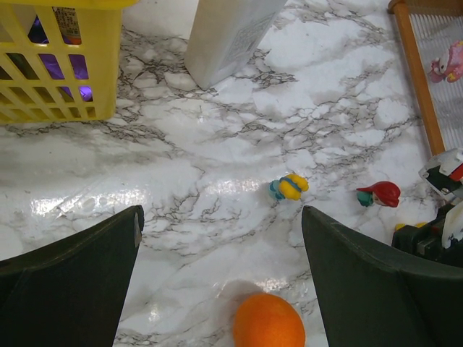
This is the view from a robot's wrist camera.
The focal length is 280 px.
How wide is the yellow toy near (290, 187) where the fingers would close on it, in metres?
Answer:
0.028
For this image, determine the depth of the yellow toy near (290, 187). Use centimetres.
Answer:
32.1
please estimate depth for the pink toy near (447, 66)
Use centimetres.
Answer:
42.6
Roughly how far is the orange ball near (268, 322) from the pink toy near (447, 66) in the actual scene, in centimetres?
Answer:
45.2
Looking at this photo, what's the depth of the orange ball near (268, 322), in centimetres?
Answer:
26.8
